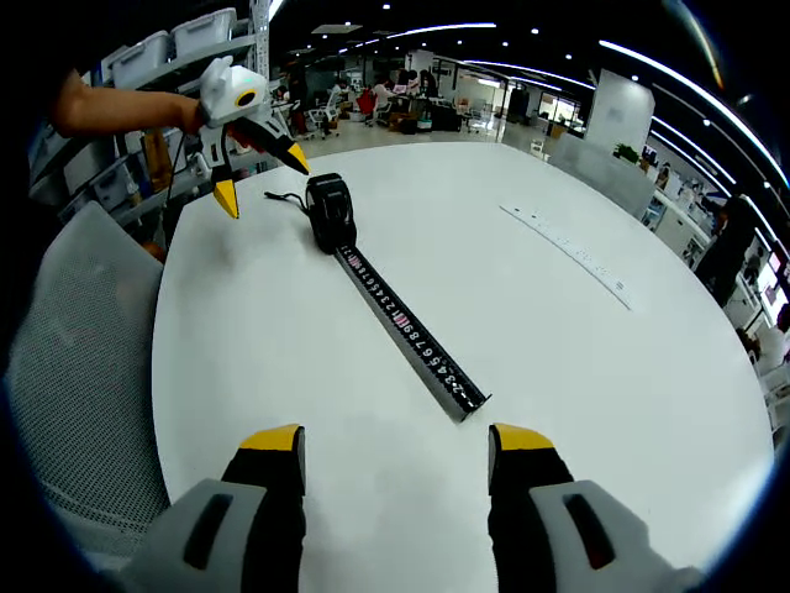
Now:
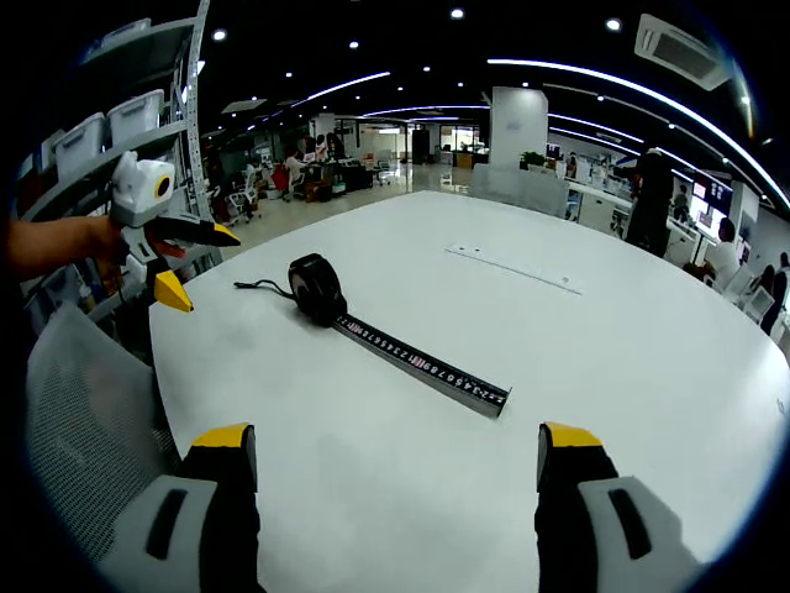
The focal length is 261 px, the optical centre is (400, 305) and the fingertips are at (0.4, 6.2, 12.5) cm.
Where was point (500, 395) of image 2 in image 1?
[474, 399]
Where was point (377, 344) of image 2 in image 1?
[368, 285]
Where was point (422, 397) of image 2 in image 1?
[394, 365]
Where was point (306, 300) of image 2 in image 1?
[314, 220]
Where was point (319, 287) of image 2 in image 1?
[325, 208]
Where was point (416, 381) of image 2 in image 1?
[392, 342]
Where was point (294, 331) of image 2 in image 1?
[297, 251]
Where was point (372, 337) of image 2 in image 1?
[366, 277]
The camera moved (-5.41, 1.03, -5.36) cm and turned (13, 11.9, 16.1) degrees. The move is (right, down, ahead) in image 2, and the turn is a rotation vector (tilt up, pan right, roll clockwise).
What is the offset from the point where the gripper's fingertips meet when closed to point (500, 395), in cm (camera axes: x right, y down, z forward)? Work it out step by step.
Same point in image 1: (474, 399)
Lens distortion: too large to triangulate
Estimated depth ≈ 22.8 cm
Right of the camera ≈ 9.7 cm
Down from the camera ≈ 8.6 cm
From the fingertips = (right, down, depth) − fingertips = (9.7, 8.6, 22.8) − (0.4, 6.2, 12.5) = (9.3, 2.4, 10.3) cm
Between the fingers? no
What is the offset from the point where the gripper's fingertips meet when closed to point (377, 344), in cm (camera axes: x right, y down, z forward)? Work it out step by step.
Same point in image 1: (368, 285)
Lens distortion: small
Without the rotation = (368, 285) rotated by (-13, -11.9, -16.1) degrees = (314, 363)
Parallax in x = 314 − 377 = -63 px
Pixels from centre = 314 − 400 = -86 px
Depth = (focal length × move right − pixels from centre × move ahead) / parallax = (261 × (-5.41) − (-86) × (-5.36)) / (-63) = (-1412.01 − 460.96) / (-63) = -1872.97 / (-63) = 29.7 cm
Right of the camera = (x − centre x) × depth / focal length = (377 − 400) × 29.7 / 261 = -2.6 cm
Down from the camera = (y − centre y) × depth / focal length = (344 − 305) × 29.7 / 261 = 4.4 cm
From the fingertips = (right, down, depth) − fingertips = (-2.6, 4.4, 29.7) − (0.4, 6.2, 12.5) = (-3.0, -1.8, 17.2) cm
Between the fingers? no
